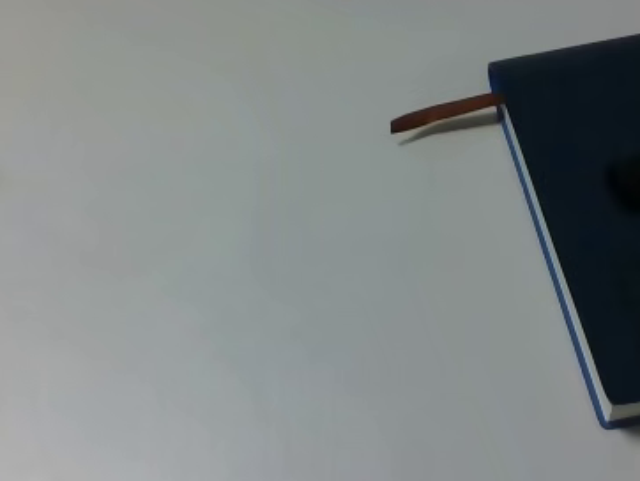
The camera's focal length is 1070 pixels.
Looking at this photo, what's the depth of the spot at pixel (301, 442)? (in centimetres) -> 36.7cm
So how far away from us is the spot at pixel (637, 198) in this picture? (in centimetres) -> 38.4cm
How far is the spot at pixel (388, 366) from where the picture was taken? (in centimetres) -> 37.9cm
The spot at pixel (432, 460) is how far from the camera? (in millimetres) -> 359mm
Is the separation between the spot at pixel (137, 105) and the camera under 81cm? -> Yes
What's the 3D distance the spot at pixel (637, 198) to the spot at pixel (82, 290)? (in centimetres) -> 20.8cm
